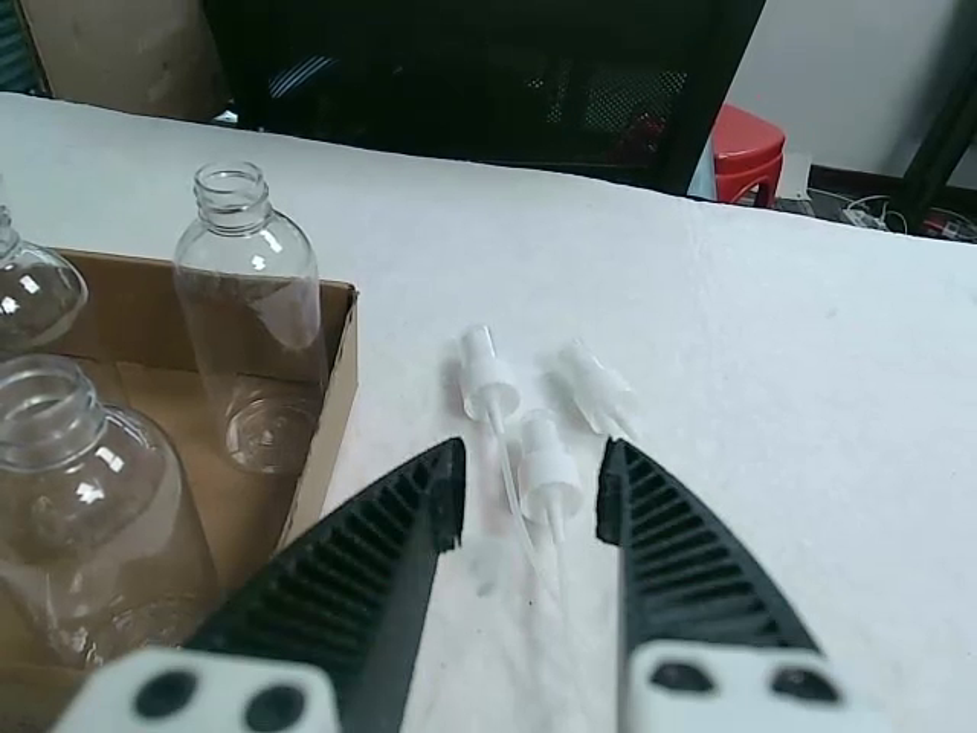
[request] Judging by the image, how wide do you think the bottle located at <246, 275> is? Measure in m. Tell me briefly.
[reply] My estimate is 0.041 metres.
[request] Let me check the distance from the box located at <252, 512> to the red stool located at <748, 144>. Measure in m. Tell me briefly.
[reply] Roughly 0.934 metres.
[request] Camera-to-red stool range? Measure in m. Tell me briefly.
[reply] 0.978 metres, roughly.
[request] When you look at this picture and think about how far things are from the camera, which would you say is nearer, the bottle located at <246, 275> or the box located at <252, 512>? Tell me briefly.
[reply] The bottle.
